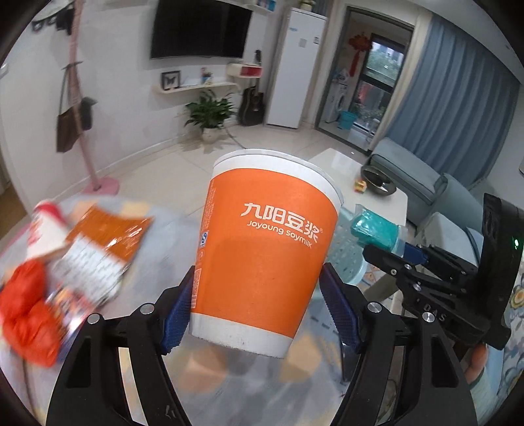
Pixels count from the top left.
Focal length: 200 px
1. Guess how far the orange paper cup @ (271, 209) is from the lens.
Looks like 3.5 in.
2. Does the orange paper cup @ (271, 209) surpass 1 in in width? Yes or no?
Yes.
